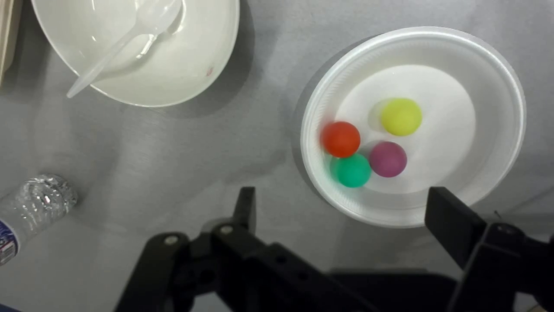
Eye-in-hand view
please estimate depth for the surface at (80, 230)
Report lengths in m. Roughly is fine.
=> 0.47 m
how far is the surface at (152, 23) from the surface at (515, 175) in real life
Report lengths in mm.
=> 431 mm
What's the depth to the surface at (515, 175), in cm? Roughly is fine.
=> 37 cm
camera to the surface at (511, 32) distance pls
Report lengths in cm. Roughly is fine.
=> 31 cm
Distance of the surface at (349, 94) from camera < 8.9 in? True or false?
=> false
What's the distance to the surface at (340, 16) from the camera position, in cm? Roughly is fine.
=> 32 cm
